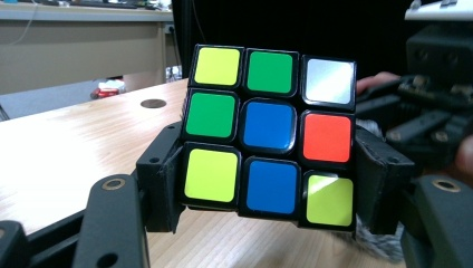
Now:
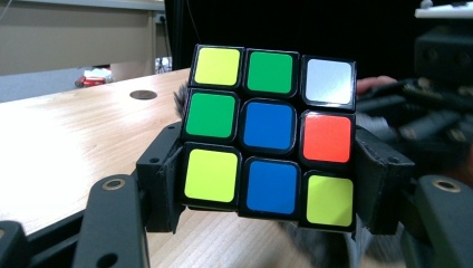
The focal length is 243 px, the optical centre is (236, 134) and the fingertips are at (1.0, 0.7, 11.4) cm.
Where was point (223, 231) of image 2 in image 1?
[229, 231]
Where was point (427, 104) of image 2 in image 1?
[422, 103]
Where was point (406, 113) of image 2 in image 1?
[401, 113]
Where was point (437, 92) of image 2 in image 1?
[430, 91]
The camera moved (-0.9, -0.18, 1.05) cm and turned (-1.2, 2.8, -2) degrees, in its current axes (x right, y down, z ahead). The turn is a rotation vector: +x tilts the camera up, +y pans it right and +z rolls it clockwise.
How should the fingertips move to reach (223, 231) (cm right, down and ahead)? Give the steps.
Match in image 1: (229, 231)
Lens distortion: small
Without the rotation = (229, 231) rotated by (1.2, -2.8, 2) degrees = (214, 225)
Parallax in x = 214 − 223 = -9 px, too small to triangulate
Estimated depth ≈ 21.9 cm
Right of the camera = (x − centre x) × depth / focal length = (223 − 236) × 21.9 / 243 = -1.2 cm
Down from the camera = (y − centre y) × depth / focal length = (231 − 134) × 21.9 / 243 = 8.7 cm
From the fingertips = (right, down, depth) − fingertips = (-1.2, 8.7, 21.9) − (1.0, 0.7, 11.4) = (-2.2, 8.0, 10.5) cm
If I closed now, would that point be between the fingertips? no
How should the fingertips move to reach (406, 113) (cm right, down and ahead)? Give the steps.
Match in image 1: (401, 113)
Lens distortion: small
Without the rotation = (401, 113) rotated by (1.2, -2.8, 2) degrees = (385, 114)
Parallax in x = 385 − 406 = -21 px
Pixels from centre = 385 − 236 = 149 px
Depth = (focal length × move right − pixels from centre × move ahead) / parallax = (243 × (-0.9) − 149 × 1.05) / (-21) = (-218.7 − 156.45) / (-21) = -375.15 / (-21) = 17.9 cm
Right of the camera ≈ 12.7 cm
Down from the camera ≈ -1.5 cm
From the fingertips = (right, down, depth) − fingertips = (12.7, -1.5, 17.9) − (1.0, 0.7, 11.4) = (11.7, -2.2, 6.5) cm
If I closed now, would that point be between the fingertips? no
